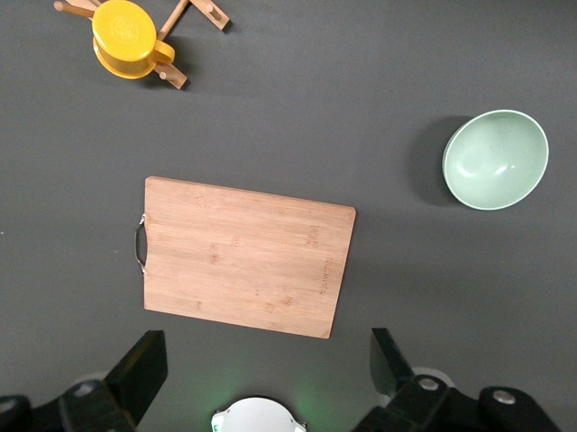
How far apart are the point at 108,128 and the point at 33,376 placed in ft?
1.748

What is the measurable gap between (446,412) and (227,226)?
1.593ft

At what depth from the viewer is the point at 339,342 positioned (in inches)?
24.61

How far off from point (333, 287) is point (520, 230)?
309mm

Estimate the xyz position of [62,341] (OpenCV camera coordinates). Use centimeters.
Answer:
(-43.5, 23.2, 66.0)

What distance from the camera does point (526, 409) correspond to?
3.63 inches

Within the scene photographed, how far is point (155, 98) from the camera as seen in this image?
1.696 ft

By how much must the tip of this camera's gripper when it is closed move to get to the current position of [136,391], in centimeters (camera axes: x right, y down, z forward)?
(-4.4, -0.1, -4.2)

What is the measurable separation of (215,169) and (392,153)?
0.270m

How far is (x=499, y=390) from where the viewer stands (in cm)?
10.1

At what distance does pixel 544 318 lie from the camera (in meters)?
0.588

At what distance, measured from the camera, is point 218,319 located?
2.012 feet

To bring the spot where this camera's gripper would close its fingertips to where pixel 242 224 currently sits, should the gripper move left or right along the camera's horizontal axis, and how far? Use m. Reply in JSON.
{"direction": "left", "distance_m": 0.066}

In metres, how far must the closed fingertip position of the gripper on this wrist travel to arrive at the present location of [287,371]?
0.534

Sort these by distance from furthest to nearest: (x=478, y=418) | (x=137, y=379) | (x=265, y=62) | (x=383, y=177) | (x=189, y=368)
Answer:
(x=189, y=368), (x=383, y=177), (x=265, y=62), (x=137, y=379), (x=478, y=418)

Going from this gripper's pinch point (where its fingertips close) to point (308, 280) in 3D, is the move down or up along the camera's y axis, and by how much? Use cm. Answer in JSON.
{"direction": "down", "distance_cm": 3.8}

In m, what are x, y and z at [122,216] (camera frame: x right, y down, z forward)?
(-0.280, -0.006, 0.576)

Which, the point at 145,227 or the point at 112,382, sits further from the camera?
the point at 145,227

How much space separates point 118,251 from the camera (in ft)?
1.954

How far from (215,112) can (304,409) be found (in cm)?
57.0

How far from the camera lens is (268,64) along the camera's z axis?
49.4 centimetres

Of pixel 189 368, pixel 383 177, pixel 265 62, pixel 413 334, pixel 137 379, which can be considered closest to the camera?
pixel 137 379

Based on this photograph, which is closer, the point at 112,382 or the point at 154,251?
the point at 112,382

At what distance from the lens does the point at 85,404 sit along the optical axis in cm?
9.8

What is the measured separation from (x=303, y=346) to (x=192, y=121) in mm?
430

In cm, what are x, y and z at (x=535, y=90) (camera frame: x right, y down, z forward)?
(34.1, -18.1, 48.5)
